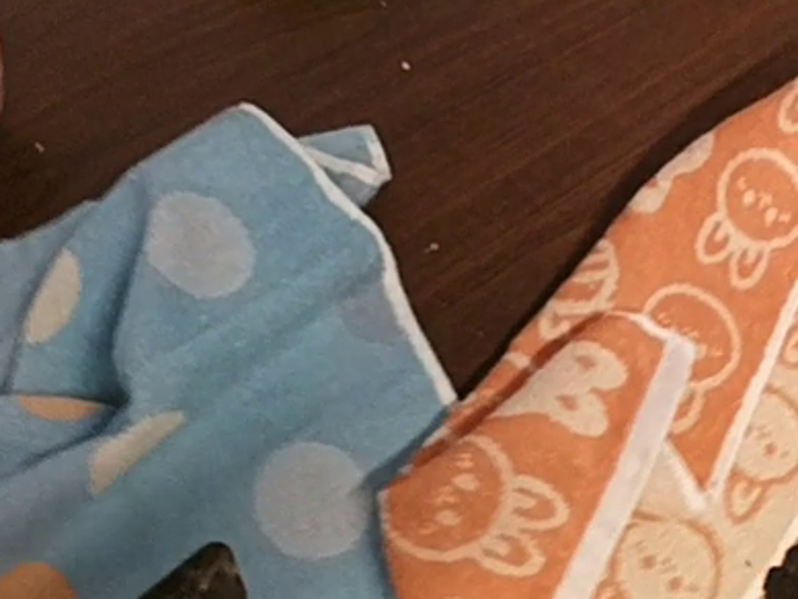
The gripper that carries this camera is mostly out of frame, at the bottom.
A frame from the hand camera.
Estimate the distance between the fingertips and the blue towel at pixel x=161, y=376. Report lengths in cm.
15.7
